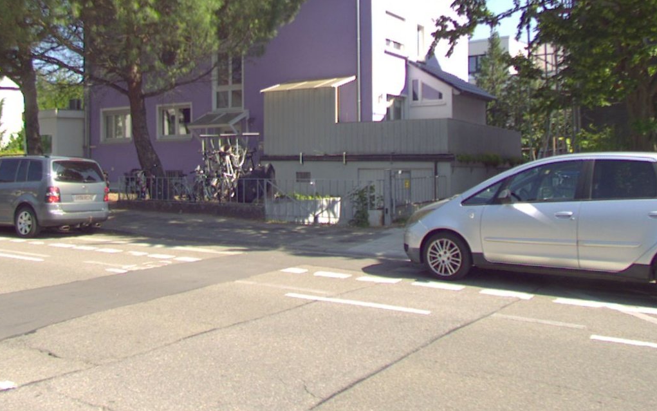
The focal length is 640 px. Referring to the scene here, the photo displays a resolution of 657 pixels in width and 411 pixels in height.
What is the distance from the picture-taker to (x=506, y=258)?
7768 mm

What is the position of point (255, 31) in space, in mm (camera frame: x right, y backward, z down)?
(-1742, -15040, -4058)

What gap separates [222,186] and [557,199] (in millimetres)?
13082

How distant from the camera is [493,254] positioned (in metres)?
7.87

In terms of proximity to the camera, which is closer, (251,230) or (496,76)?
(251,230)

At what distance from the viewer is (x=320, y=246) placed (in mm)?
11482

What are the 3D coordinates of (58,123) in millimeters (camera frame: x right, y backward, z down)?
(-11526, -26191, -3367)

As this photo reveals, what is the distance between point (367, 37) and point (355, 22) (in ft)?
2.18

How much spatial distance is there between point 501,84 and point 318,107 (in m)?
26.4

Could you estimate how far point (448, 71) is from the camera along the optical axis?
26.2m

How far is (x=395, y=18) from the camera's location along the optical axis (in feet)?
72.4

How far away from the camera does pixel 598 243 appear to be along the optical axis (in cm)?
721

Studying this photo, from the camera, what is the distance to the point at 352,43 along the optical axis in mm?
20491

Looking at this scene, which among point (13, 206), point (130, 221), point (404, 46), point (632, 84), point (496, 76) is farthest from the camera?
point (496, 76)

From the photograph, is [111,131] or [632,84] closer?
[632,84]

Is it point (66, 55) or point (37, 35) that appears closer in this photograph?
point (37, 35)

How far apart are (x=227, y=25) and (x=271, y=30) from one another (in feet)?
3.73

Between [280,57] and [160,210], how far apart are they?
766 centimetres

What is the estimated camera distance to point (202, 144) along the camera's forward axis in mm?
20324

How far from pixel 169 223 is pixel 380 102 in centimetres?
874

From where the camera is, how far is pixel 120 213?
1727cm

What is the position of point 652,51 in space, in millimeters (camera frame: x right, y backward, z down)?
(5337, -11096, -2495)

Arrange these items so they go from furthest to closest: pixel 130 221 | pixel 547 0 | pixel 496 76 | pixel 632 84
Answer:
pixel 496 76 → pixel 130 221 → pixel 547 0 → pixel 632 84
